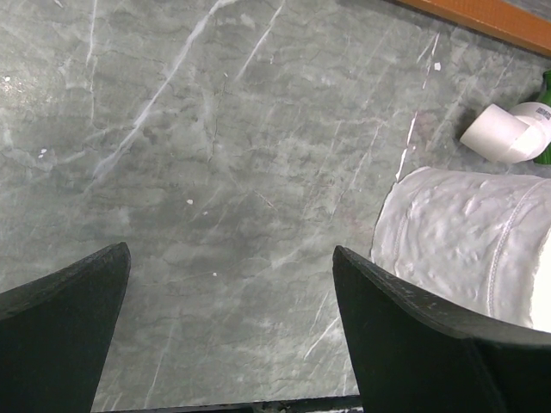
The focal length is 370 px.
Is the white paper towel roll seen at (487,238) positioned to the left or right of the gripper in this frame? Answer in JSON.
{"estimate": "right"}
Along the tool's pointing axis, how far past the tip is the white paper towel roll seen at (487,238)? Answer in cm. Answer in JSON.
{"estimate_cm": 3.5}
